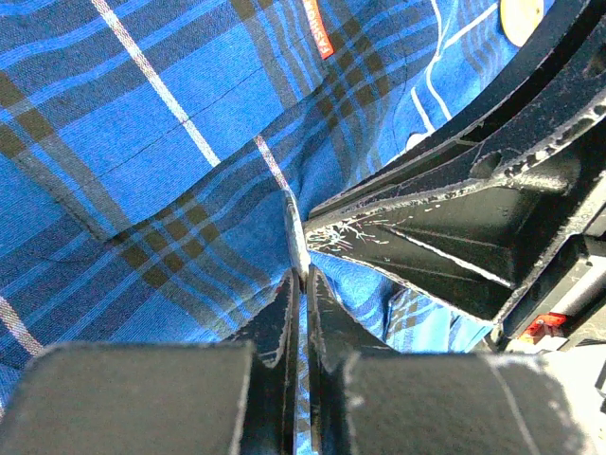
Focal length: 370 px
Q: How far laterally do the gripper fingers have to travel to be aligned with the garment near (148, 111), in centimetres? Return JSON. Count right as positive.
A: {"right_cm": -4.6}
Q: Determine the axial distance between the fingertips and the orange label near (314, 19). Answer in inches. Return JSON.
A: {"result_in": 3.3}
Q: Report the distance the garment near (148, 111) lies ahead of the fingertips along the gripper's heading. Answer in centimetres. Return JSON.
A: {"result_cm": 2.3}
